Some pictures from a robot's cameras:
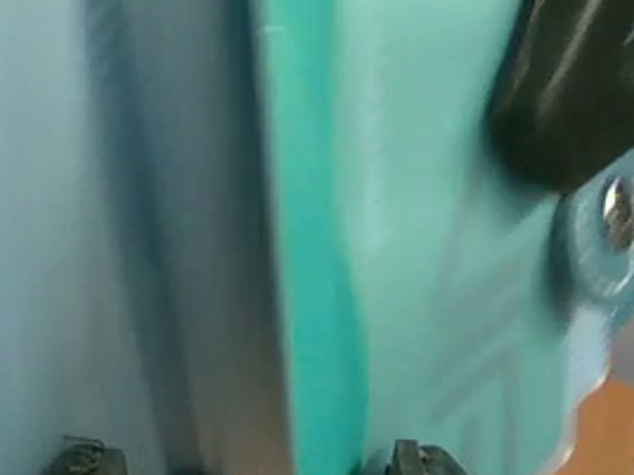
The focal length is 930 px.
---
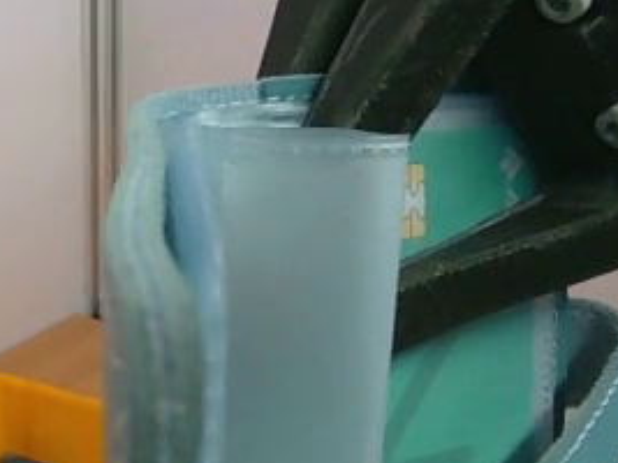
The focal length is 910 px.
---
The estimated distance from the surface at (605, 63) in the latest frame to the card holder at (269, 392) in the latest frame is 6 cm.
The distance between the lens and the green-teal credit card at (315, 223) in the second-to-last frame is 8 cm.
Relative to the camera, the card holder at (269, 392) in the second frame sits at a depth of 11 cm.
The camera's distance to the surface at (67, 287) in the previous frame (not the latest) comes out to 8 cm.
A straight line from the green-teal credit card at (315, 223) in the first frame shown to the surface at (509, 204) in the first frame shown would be 3 cm long.
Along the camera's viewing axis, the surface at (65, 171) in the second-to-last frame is 8 cm out.
